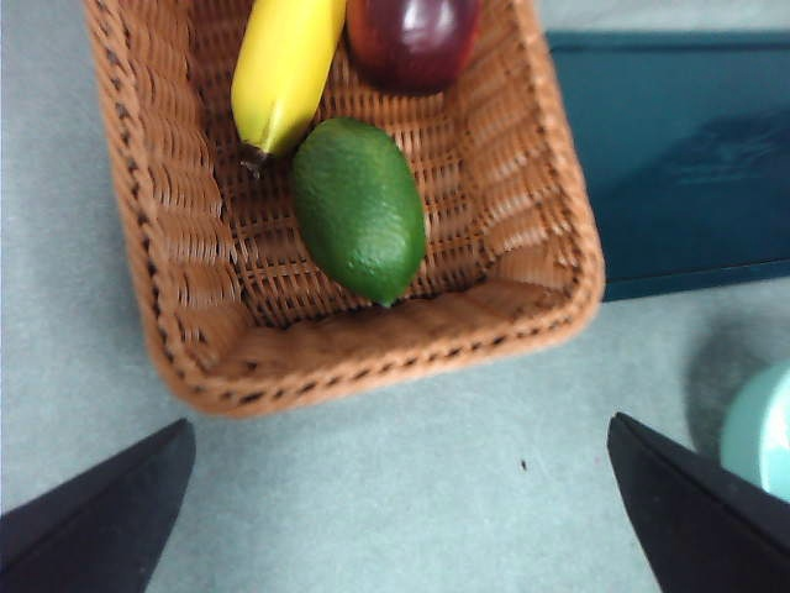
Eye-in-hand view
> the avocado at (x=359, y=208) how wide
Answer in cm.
5.7 cm.
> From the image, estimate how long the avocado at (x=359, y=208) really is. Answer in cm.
8.8 cm.
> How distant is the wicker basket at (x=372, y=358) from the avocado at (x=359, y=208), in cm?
6.5 cm.
